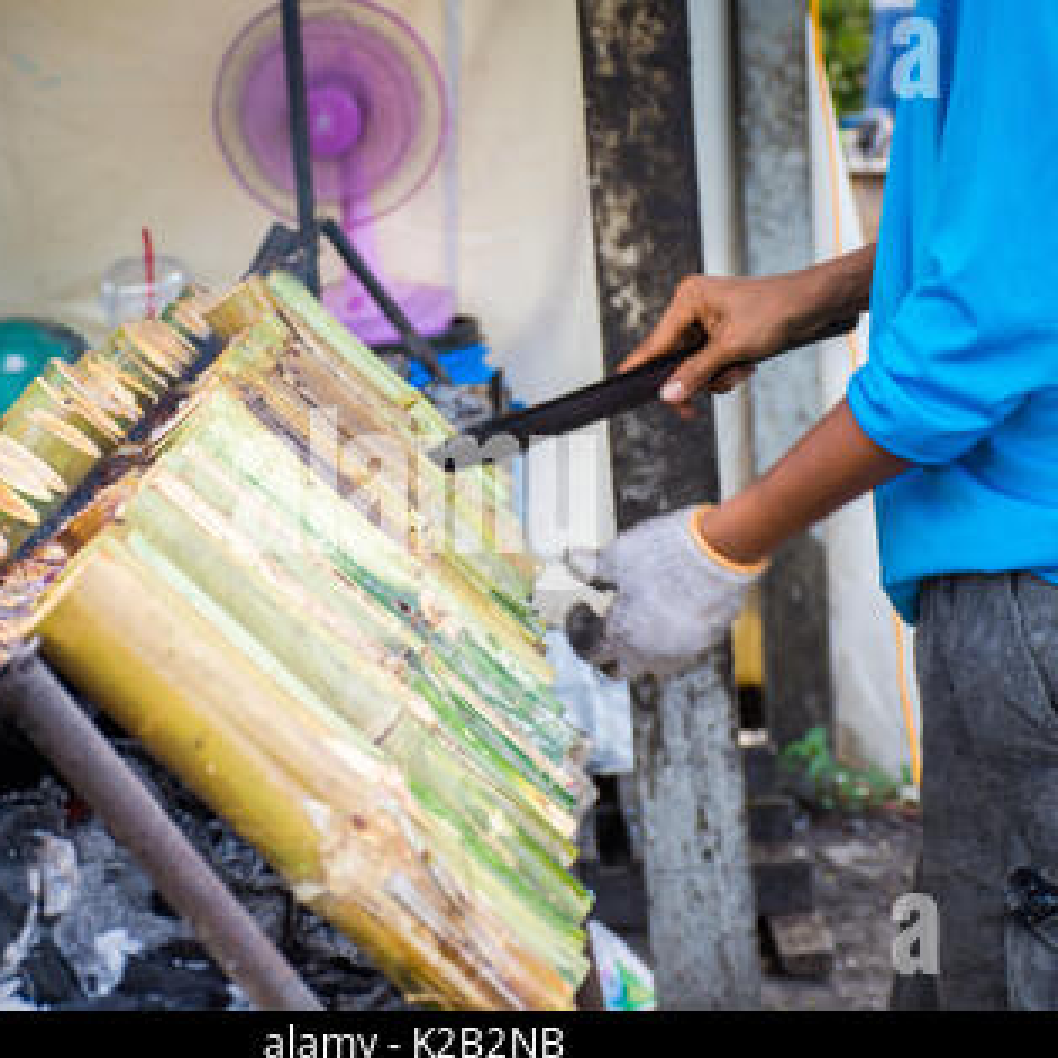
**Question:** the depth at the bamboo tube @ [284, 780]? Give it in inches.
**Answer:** 50.0 in.

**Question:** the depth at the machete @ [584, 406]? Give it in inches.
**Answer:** 72.0 in.

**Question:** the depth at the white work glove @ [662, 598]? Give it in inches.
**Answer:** 71.3 in.

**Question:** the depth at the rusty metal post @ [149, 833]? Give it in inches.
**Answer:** 49.0 in.

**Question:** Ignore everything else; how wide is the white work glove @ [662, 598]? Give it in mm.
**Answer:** 126 mm.

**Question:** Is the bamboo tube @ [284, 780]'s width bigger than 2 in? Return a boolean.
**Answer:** True

